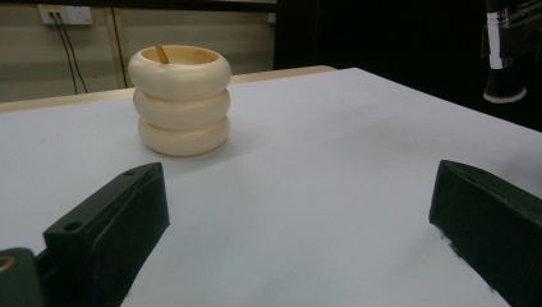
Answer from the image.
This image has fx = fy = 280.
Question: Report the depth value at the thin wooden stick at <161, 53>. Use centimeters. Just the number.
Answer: 24.3

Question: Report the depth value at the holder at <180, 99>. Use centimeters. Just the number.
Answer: 26.3

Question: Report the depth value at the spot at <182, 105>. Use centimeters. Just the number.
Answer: 26.9

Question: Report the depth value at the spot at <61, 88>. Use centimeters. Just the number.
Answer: 122.8

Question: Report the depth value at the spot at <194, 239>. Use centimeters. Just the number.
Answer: 21.4

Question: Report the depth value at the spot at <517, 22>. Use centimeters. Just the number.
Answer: 20.4

